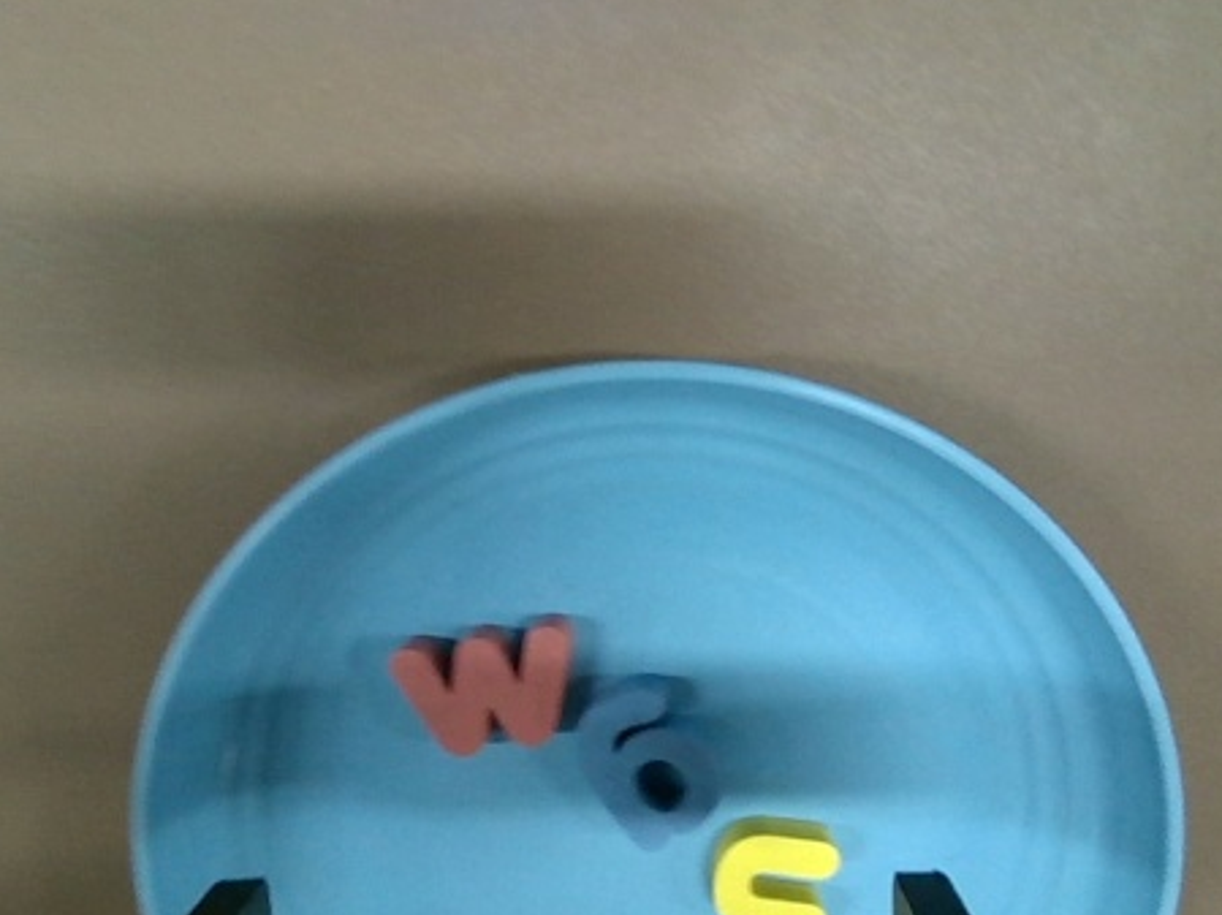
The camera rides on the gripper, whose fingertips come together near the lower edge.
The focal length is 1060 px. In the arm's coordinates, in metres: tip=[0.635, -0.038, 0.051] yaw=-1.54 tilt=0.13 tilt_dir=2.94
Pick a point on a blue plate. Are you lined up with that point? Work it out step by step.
Blue plate: pixel (924, 612)
Spot straight below the gripper: (604, 759)
Offset right in the picture: about 0.063 m
Offset up in the picture: about 0.027 m
Picture right, in the arm's axes = (cos(yaw), sin(yaw)) = (cos(-1.54), sin(-1.54)) = (0.031, -1.000)
Picture up, in the arm's axes = (-sin(yaw), cos(yaw)) = (1.000, 0.031)
Move = offset right * picture right + offset up * picture up = 0.063 * (0.031, -1.000) + 0.027 * (1.000, 0.031) = (0.029, -0.062) m
Goal = tip + move = (0.635, -0.038) + (0.029, -0.062) = (0.664, -0.100) m
Distance to move = sqrt(0.029^2 + (-0.062)^2) = 0.068 m
Lined up (within 0.02 m)? 0.068 >= 0.02, so no
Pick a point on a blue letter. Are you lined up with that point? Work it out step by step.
Blue letter: pixel (655, 775)
Spot straight below the gripper: (604, 759)
Offset right in the picture: about 0.010 m
Offset up in the picture: about -0.005 m
Picture right, in the arm's axes = (cos(yaw), sin(yaw)) = (cos(-1.54), sin(-1.54)) = (0.031, -1.000)
Picture up, in the arm's axes = (-sin(yaw), cos(yaw)) = (1.000, 0.031)
Move = offset right * picture right + offset up * picture up = 0.010 * (0.031, -1.000) + (-0.005) * (1.000, 0.031) = (-0.005, -0.010) m
Goal = tip + move = (0.635, -0.038) + (-0.005, -0.010) = (0.630, -0.048) m
Distance to move = sqrt((-0.005)^2 + (-0.010)^2) = 0.011 m
Lined up (within 0.02 m)? 0.011 < 0.02, so yes
